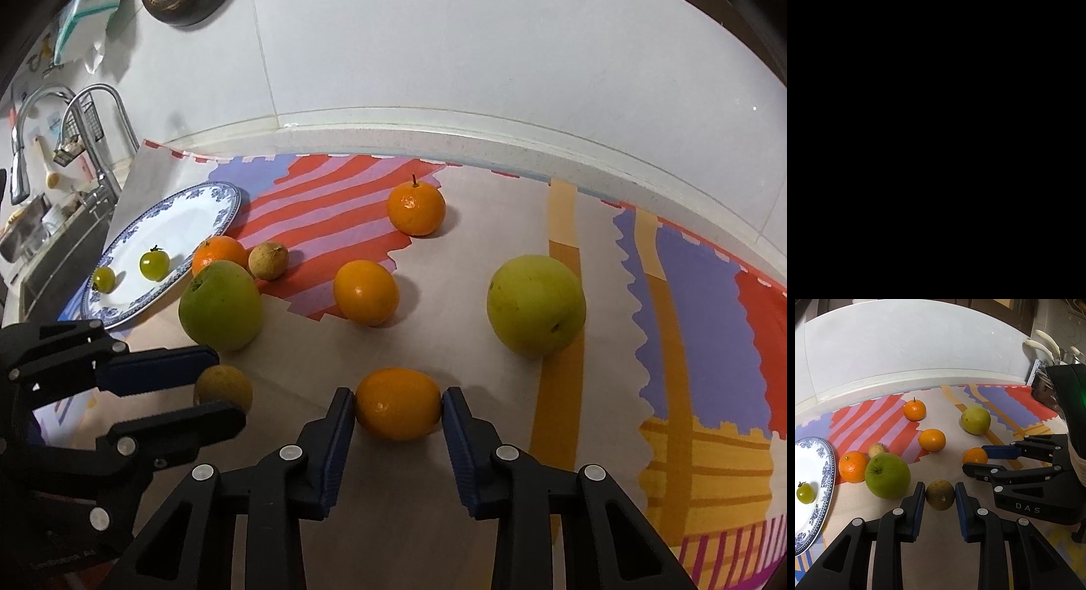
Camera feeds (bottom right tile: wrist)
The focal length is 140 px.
Question: Please tell me the depth of the small brownish-green fruit at (940, 498) as seen from the camera.
Answer: 11.0 centimeters

Question: how far the small brownish-green fruit at (940, 498) from the stemmed tangerine at (914, 410)
Answer: 16.4 centimeters

Question: Could you work out the distance between the big green apple at (887, 476) and the blue-patterned white plate at (827, 456)?
Answer: 12.8 centimeters

Question: Can you tell if the blue-patterned white plate at (827, 456) is closer to the camera than the big green apple at (887, 476)? Write 1 for yes and 0 for no.
Answer: 0

